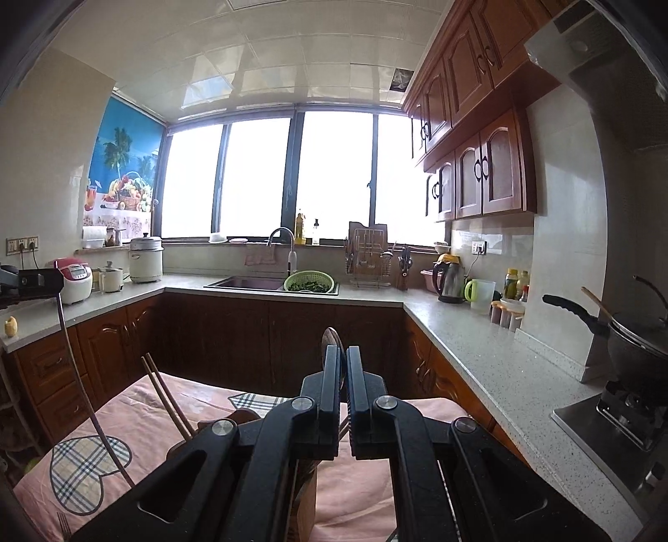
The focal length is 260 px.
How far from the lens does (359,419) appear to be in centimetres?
7.4

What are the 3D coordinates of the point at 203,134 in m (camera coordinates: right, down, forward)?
(-1.180, -1.320, 1.718)

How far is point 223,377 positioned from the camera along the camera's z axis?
1.323 m

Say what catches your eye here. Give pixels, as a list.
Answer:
- spoon (332, 338)

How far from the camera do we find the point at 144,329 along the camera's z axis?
1067mm

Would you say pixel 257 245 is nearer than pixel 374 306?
No

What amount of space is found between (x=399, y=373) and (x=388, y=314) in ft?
0.970

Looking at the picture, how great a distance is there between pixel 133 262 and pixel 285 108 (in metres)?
1.610

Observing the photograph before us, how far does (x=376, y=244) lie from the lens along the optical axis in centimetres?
158.0

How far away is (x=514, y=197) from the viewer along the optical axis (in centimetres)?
68.0

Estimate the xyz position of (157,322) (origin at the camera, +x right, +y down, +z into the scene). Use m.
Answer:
(-1.033, 0.210, 1.190)

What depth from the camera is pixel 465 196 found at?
42.44 inches

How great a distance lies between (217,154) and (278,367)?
1.737m

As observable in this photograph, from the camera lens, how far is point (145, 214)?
167.4cm

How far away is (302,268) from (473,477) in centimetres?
172.6

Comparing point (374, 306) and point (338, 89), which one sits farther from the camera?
point (338, 89)

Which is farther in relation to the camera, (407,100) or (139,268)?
(407,100)

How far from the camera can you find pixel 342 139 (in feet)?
5.777
